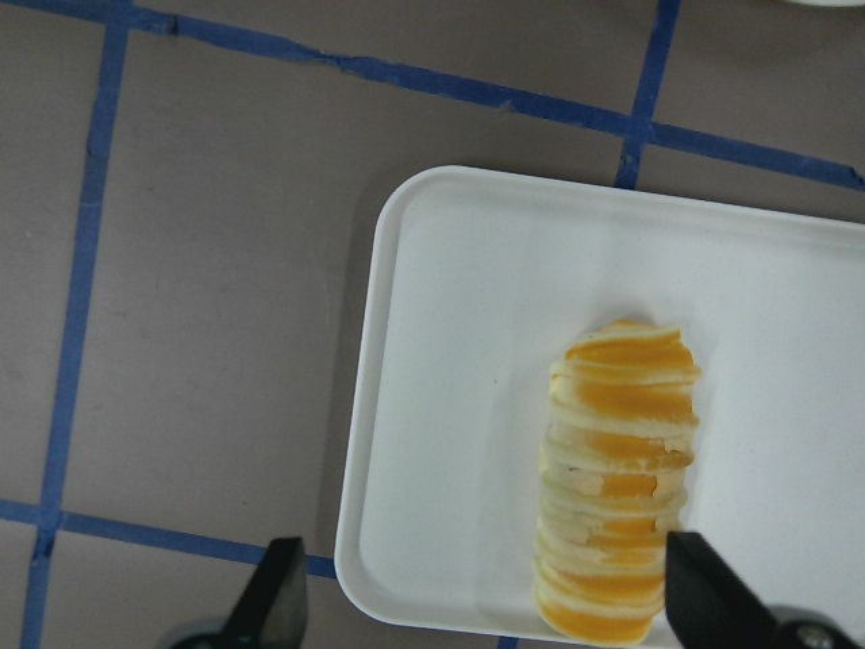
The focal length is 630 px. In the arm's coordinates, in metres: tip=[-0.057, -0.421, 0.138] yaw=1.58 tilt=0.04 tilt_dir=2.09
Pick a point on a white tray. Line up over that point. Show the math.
White tray: at (496, 267)
Spot straight below the gripper: (451, 417)
Gap right in the picture ≈ 0.023 m
Gap up in the picture ≈ 0.071 m
Picture right, in the arm's axes = (cos(yaw), sin(yaw)) = (cos(1.58), sin(1.58)) = (-0.009, 1.000)
Picture up, in the arm's axes = (-sin(yaw), cos(yaw)) = (-1.000, -0.009)
Move = gap right × picture right + gap up × picture up = 0.023 × (-0.009, 1.000) + 0.071 × (-1.000, -0.009) = (-0.071, 0.022) m
Goal = tip + move = (-0.057, -0.421) + (-0.071, 0.022) = (-0.128, -0.399) m
Length of the move = √((-0.071)² + 0.022²) = 0.074 m
Lined up before the move (within 0.02 m)? 0.074 ≥ 0.02, so no
